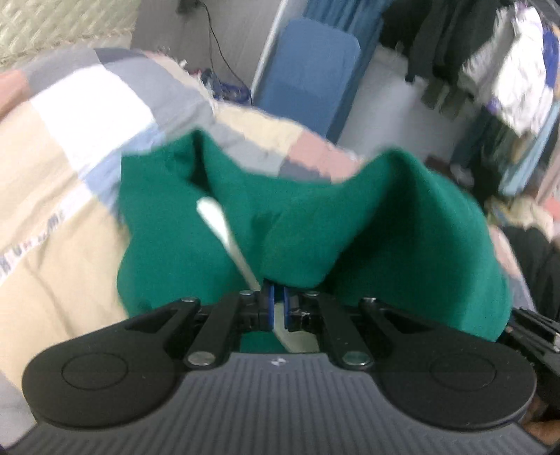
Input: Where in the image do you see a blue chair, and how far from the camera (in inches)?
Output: (311, 70), 41.6 inches
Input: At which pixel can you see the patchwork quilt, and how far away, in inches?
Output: (63, 181), 10.0 inches
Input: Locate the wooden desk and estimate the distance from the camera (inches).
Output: Not in frame.
